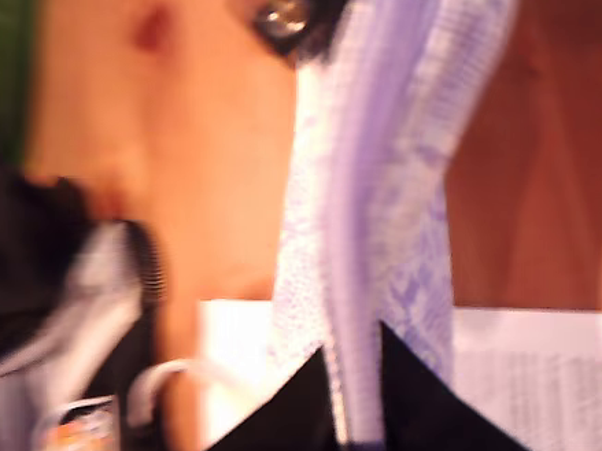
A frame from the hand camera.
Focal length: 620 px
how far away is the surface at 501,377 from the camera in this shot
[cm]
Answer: 24.4
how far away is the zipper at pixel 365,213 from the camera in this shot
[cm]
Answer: 9.4
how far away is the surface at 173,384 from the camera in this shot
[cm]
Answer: 35.7
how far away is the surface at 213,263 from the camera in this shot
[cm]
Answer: 34.1
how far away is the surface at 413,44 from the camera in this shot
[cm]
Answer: 9.9
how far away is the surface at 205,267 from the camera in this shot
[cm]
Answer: 34.5
